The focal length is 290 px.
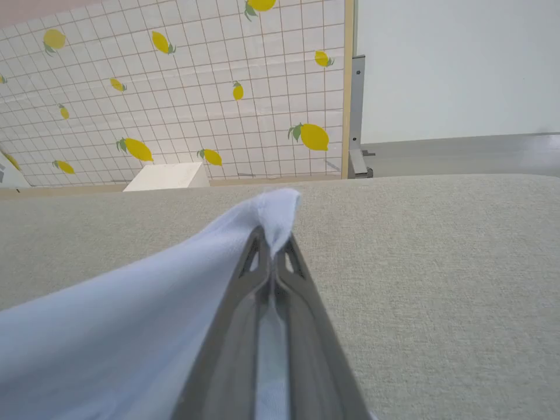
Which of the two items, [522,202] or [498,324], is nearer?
[498,324]

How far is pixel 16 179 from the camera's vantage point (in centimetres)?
109.5

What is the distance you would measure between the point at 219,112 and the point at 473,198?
2.320ft

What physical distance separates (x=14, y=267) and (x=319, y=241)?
36.6 centimetres

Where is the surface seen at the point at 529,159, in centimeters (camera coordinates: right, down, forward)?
(86.4, -17.5, 101.9)

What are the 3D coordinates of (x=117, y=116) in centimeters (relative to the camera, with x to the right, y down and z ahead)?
(-52.2, -30.0, 88.3)

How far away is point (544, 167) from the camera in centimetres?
96.0

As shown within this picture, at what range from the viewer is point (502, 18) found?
2.634 feet

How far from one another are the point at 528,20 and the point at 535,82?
19.5 centimetres

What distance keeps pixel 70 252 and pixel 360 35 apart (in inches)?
36.35

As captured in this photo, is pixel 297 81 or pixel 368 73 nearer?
pixel 297 81

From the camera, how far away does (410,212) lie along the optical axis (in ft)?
1.095

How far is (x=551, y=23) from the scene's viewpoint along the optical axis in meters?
0.796

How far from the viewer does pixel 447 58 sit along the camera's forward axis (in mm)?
881

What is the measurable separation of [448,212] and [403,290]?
0.430ft

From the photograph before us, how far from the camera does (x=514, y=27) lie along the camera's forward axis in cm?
81.3

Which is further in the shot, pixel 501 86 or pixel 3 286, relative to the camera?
pixel 501 86

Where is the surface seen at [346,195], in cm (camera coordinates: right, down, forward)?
(8.5, -1.9, 37.5)

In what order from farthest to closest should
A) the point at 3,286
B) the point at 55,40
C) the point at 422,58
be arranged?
the point at 422,58 → the point at 55,40 → the point at 3,286

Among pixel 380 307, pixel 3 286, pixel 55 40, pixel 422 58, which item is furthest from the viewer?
pixel 422 58

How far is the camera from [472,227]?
307 mm

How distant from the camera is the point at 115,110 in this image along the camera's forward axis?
0.870 meters

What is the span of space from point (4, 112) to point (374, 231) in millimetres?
1259
